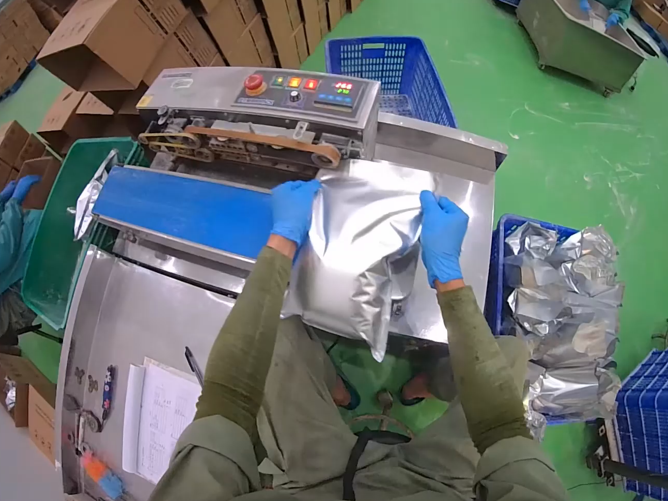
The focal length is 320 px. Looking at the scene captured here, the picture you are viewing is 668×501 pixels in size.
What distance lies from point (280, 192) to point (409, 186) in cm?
20.8

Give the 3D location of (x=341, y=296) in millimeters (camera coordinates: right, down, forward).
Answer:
(11, 68, 464)

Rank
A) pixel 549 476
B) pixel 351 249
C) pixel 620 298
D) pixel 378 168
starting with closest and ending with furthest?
pixel 549 476, pixel 351 249, pixel 378 168, pixel 620 298

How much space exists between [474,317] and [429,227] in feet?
0.476

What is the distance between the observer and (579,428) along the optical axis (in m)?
0.860

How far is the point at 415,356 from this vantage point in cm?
103.4

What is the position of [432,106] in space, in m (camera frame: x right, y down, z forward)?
(0.368, -0.561, 1.097)

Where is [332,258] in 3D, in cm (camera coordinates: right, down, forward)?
(-0.2, 1.2, 47.0)

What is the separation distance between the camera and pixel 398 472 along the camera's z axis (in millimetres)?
493

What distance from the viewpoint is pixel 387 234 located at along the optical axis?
1.546 feet

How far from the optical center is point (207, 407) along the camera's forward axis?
323mm

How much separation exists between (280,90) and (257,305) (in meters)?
0.389

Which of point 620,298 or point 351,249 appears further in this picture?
point 620,298

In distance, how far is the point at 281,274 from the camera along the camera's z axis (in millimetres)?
449

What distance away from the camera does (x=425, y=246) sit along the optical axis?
44.3cm

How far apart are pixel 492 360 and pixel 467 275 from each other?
1127mm

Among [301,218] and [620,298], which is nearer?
[301,218]

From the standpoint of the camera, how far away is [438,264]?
16.61 inches

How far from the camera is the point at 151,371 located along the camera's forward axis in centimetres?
62.1

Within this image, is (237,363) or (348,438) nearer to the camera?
(237,363)

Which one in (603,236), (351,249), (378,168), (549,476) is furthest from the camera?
(603,236)

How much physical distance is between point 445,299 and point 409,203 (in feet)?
0.535

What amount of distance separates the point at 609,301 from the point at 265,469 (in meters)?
0.980
